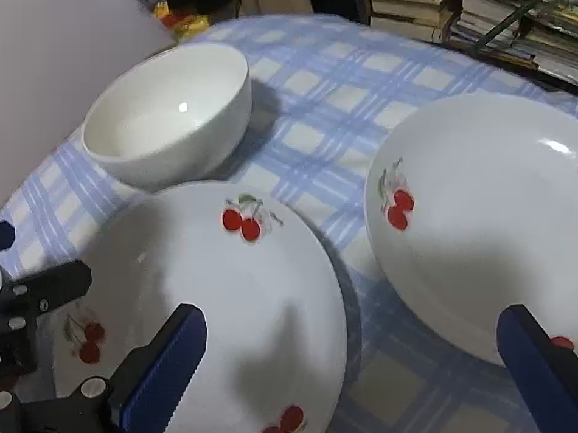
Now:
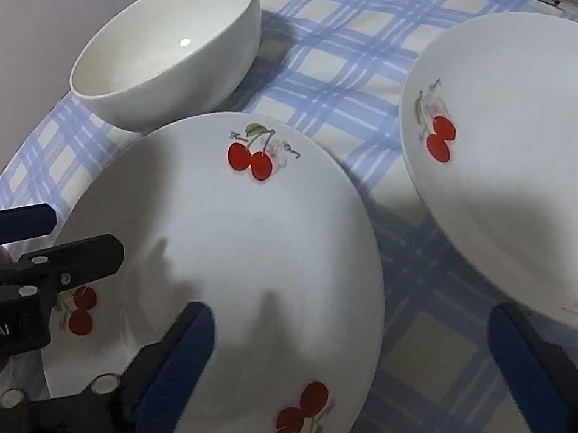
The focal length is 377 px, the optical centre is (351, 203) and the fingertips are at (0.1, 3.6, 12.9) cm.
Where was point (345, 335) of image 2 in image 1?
[316, 368]
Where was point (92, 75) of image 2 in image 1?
[102, 134]
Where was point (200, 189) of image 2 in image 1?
[198, 245]
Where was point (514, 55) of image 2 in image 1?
[470, 132]
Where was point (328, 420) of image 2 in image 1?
out of view
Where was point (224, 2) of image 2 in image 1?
[221, 78]
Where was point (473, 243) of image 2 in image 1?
[421, 298]
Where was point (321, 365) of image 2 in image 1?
[297, 393]
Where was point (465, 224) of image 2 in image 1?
[415, 283]
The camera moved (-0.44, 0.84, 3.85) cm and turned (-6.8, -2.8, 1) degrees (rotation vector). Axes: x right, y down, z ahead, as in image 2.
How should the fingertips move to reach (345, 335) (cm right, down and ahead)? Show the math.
In image 1: (316, 368)
Lens distortion: too large to triangulate
Depth ≈ 13.6 cm
Right of the camera ≈ -0.2 cm
Down from the camera ≈ 5.0 cm
From the fingertips = (right, down, depth) − fingertips = (-0.2, 5.0, 13.6) − (0.1, 3.6, 12.9) = (-0.3, 1.4, 0.7) cm
Between the fingers? maybe
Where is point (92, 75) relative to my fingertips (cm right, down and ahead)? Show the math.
In image 1: (102, 134)
Lens distortion: too large to triangulate
Depth ≈ 20.5 cm
Right of the camera ≈ -18.0 cm
Down from the camera ≈ -8.9 cm
From the fingertips = (right, down, depth) − fingertips = (-18.0, -8.9, 20.5) − (0.1, 3.6, 12.9) = (-18.1, -12.5, 7.6) cm
Between the fingers? no
